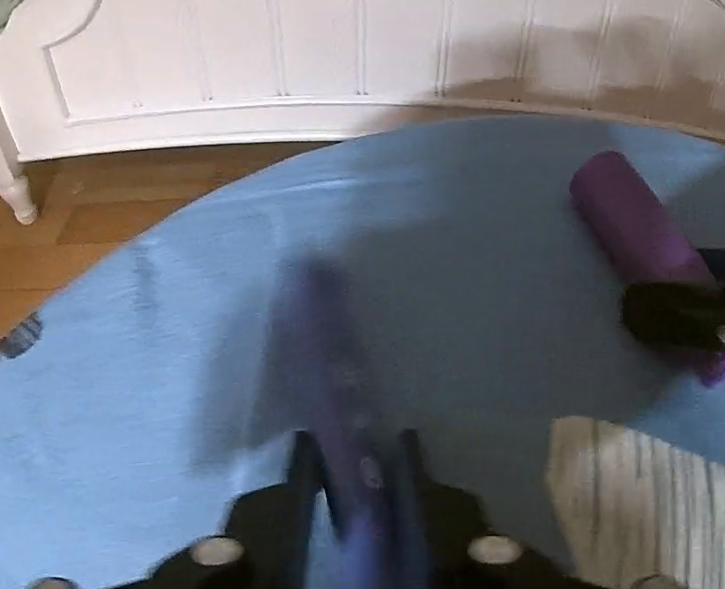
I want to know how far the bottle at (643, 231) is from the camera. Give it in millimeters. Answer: 162 mm
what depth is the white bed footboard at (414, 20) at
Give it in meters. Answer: 0.788 m
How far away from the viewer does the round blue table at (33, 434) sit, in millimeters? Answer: 128 mm
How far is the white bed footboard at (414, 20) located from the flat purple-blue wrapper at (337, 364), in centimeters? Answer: 79.5 cm
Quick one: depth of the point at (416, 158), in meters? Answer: 0.205 m
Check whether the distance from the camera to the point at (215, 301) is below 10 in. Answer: yes
